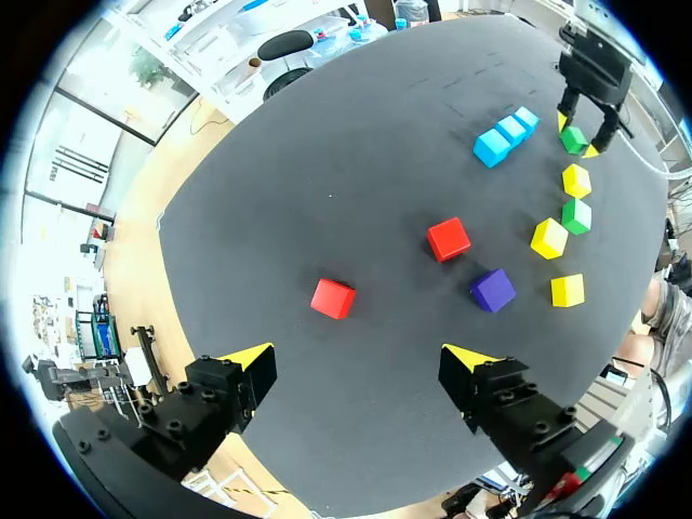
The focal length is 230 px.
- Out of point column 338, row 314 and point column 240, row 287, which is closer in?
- Point column 338, row 314 is nearer.
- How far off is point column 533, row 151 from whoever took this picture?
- Maybe 8.0 inches.
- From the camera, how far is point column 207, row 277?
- 11.4 inches.
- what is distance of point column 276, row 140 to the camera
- The depth is 11.5 inches.
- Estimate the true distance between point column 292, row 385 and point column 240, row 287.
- About 5.6 inches.
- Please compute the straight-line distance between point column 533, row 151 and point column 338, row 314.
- It's about 12.4 inches.
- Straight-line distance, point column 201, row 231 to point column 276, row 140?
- 7.4 inches or so.
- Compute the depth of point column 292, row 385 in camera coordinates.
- Somewhere near 9.4 inches.
